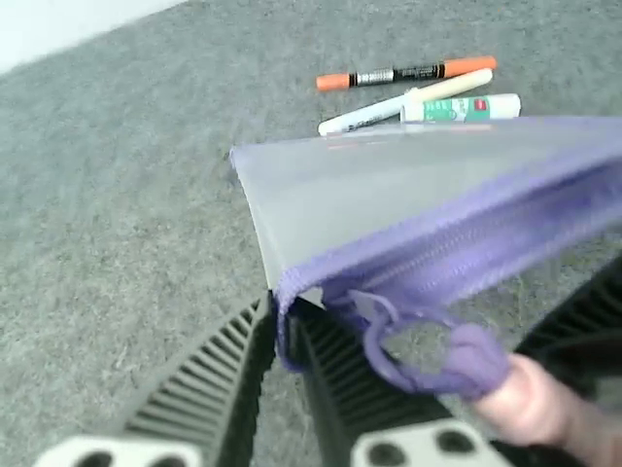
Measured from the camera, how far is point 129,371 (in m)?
0.25

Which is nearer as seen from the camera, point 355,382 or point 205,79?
point 355,382

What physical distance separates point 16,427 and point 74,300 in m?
0.07

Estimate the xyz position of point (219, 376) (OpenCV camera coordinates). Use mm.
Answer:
(-19, 30, 93)

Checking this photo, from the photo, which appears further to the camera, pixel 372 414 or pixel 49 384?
pixel 49 384

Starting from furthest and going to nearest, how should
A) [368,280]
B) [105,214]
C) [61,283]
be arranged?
[105,214] → [61,283] → [368,280]

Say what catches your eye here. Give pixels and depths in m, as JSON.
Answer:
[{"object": "orange marker", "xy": [407, 74], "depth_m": 0.350}, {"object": "white pen", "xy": [398, 100], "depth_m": 0.337}, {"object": "white tube", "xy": [463, 107], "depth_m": 0.326}]

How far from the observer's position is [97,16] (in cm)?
39.0

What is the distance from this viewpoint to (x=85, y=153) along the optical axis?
1.085ft

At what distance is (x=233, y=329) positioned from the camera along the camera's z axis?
0.11 m

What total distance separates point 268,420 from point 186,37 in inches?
12.84

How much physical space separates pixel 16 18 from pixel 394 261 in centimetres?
40.2

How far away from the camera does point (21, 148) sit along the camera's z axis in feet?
1.10

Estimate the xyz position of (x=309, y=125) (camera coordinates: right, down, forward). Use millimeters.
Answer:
(0, -82, 334)

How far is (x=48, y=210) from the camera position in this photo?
1.008 feet

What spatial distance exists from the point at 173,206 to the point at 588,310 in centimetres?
26.5

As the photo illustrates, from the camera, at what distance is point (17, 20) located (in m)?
0.36

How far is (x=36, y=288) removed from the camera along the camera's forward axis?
0.915 ft
